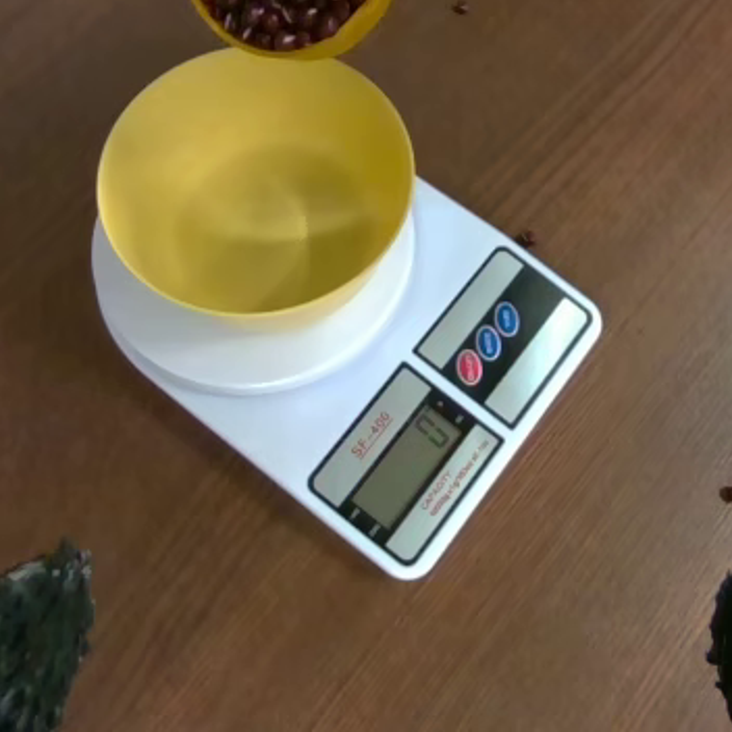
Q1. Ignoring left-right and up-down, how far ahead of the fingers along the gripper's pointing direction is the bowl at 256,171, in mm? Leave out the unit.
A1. 239

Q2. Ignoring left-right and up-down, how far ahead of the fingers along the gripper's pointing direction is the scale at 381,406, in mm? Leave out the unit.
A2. 181

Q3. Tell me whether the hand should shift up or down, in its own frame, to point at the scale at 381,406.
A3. down

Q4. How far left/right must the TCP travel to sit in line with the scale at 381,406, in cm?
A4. left: 1.3

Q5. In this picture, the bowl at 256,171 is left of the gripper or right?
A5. left

